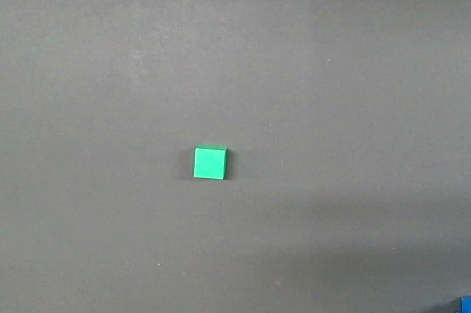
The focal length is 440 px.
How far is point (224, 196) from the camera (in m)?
0.559
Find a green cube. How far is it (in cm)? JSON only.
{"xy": [209, 158], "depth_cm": 51.8}
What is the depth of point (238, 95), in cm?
53.5
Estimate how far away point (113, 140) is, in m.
0.547
